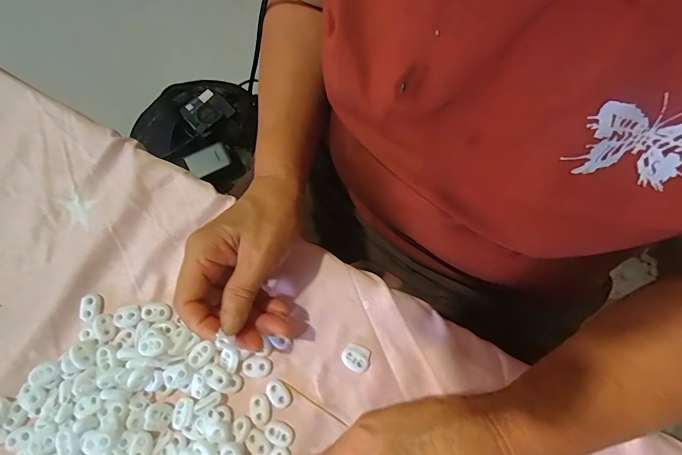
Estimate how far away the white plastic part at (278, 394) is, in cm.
30.8
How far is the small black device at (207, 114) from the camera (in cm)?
71.0
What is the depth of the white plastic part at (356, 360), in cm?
31.5
